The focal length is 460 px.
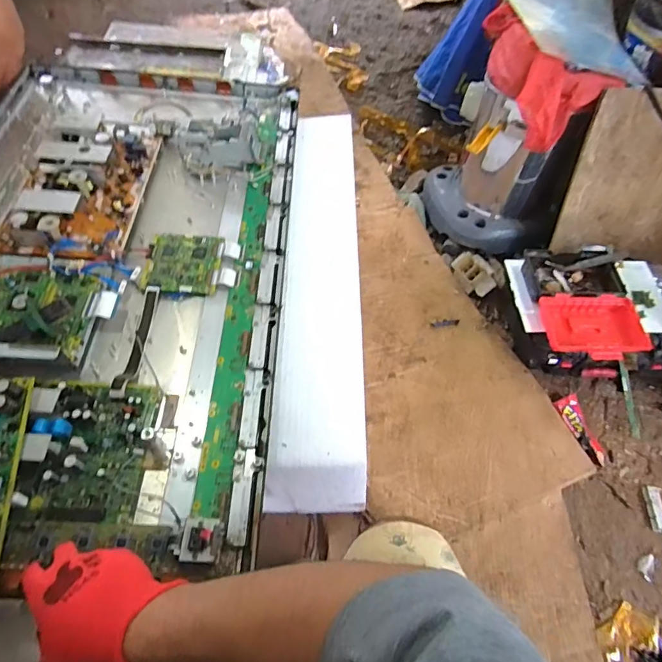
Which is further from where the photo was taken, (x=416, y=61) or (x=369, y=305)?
(x=416, y=61)

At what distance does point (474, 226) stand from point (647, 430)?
0.632 metres

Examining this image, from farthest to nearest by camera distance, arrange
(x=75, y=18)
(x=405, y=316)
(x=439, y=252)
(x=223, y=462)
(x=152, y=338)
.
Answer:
(x=75, y=18) > (x=439, y=252) > (x=405, y=316) > (x=152, y=338) > (x=223, y=462)

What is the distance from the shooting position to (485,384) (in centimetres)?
102.4

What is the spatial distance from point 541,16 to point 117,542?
1.442m

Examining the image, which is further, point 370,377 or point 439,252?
point 439,252

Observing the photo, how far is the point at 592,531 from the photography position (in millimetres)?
920

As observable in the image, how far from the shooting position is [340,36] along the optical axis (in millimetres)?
1800

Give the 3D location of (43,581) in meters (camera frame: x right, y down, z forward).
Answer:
(-0.247, 0.214, 0.390)

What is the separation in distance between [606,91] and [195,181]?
2.838ft

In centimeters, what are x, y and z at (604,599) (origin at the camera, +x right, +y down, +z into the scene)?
(50.1, 49.3, 85.8)

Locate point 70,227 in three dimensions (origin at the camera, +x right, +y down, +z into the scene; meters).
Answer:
(-0.436, -0.173, 0.750)

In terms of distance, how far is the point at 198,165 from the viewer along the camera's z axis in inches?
33.79

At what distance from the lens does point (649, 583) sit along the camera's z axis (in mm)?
885

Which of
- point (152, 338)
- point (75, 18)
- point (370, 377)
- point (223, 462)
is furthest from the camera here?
point (75, 18)

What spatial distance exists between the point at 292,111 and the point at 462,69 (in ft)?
2.511

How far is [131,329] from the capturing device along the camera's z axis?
67.5cm

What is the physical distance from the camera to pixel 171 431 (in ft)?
1.962

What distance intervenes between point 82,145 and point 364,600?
86.7 cm

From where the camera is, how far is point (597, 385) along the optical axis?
109.6 cm

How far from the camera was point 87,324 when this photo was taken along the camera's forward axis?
651mm

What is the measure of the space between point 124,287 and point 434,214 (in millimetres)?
901

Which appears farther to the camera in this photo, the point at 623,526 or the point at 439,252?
the point at 439,252
